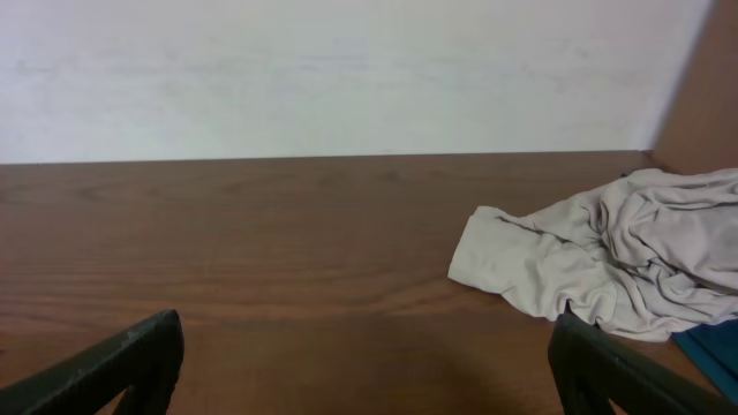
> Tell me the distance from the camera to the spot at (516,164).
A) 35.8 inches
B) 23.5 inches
B
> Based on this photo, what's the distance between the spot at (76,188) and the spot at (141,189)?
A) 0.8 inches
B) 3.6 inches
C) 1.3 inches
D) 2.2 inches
B
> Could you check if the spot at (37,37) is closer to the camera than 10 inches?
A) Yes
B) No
B
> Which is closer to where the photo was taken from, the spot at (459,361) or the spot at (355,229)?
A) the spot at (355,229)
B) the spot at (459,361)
B
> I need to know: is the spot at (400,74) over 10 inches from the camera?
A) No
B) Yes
B
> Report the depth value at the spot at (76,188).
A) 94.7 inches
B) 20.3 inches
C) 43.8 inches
B
